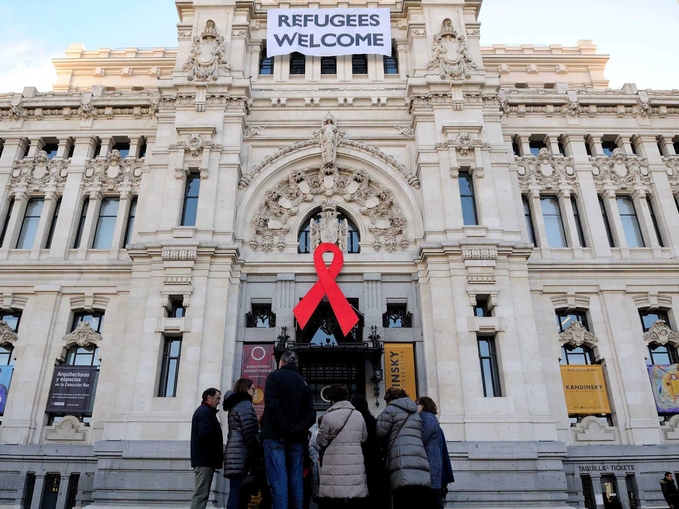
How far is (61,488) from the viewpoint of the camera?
2102 cm

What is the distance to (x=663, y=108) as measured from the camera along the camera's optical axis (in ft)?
94.3

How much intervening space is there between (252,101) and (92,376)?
49.4ft

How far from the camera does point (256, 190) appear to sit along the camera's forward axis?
1007 inches

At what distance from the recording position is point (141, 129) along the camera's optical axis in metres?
28.2

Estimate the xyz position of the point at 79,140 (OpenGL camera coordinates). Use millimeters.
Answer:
(-13665, 6008, -27969)

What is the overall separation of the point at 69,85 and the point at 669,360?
4094cm

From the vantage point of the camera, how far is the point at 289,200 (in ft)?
84.9

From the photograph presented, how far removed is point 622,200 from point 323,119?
15478 mm

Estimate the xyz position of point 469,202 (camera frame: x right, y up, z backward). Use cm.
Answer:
(595, 239, -2494)

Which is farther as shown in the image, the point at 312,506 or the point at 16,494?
the point at 16,494

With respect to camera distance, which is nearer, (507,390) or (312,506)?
(312,506)

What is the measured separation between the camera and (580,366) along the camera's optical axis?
23339 millimetres

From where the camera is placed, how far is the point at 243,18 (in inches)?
1146

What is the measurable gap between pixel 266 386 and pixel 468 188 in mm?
18212

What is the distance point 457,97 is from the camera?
26.4 m

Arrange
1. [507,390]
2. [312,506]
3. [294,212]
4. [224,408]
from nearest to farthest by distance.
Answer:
[224,408] → [312,506] → [507,390] → [294,212]

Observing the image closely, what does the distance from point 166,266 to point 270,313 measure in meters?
4.85

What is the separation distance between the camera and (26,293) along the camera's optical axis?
24628 millimetres

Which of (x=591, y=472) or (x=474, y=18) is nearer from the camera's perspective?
(x=591, y=472)

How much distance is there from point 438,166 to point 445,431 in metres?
11.8

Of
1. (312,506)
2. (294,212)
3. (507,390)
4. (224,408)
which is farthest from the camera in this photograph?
(294,212)

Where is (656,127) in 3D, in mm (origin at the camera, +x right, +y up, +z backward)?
(16431, 6568, -28569)
